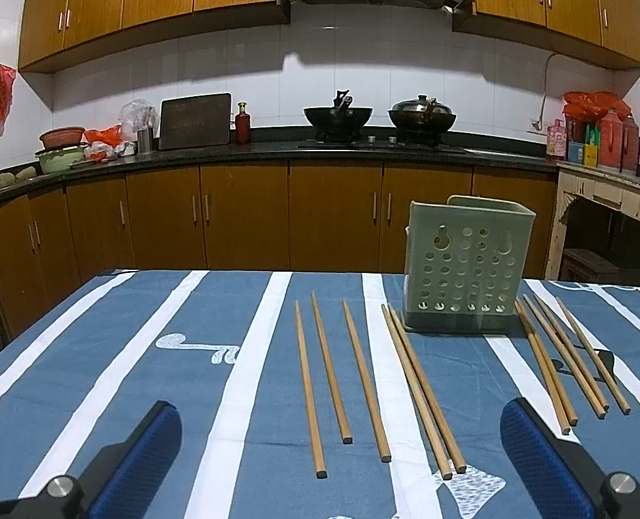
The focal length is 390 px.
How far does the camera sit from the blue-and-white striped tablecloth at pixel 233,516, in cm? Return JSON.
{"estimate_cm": 19.4}
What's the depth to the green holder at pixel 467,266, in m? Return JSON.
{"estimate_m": 0.386}
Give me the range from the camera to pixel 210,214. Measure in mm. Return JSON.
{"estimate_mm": 1631}
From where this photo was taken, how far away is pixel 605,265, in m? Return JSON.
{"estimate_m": 1.187}
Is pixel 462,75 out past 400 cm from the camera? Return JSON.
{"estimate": false}
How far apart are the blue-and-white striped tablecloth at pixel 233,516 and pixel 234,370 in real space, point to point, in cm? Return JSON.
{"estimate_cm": 16.4}
